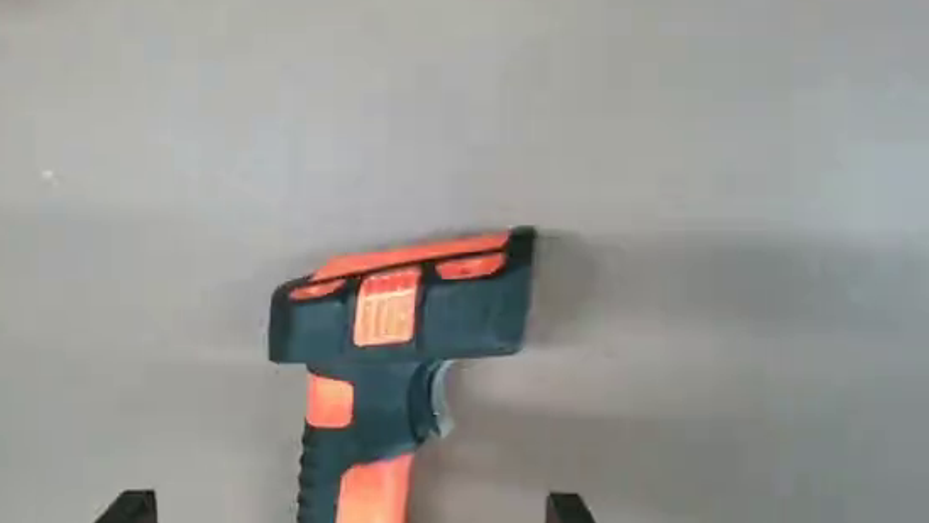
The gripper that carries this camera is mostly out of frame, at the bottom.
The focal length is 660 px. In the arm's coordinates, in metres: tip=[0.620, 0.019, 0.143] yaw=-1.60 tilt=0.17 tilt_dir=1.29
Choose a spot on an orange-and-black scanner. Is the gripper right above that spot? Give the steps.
Orange-and-black scanner: pixel (378, 322)
Where the gripper would land: (411, 404)
Offset right in the picture ≈ -0.008 m
Offset up in the picture ≈ 0.034 m
Picture right, in the arm's axes = (cos(yaw), sin(yaw)) = (cos(-1.60), sin(-1.60)) = (-0.029, -1.000)
Picture up, in the arm's axes = (-sin(yaw), cos(yaw)) = (1.000, -0.029)
Move = offset right × picture right + offset up × picture up = -0.008 × (-0.029, -1.000) + 0.034 × (1.000, -0.029) = (0.034, 0.007) m
New position = tip + move = (0.620, 0.019) + (0.034, 0.007) = (0.654, 0.026) m
Length of the move = √(0.034² + 0.007²) = 0.035 m
Lined up (within 0.02 m)? 0.035 ≥ 0.02, so no
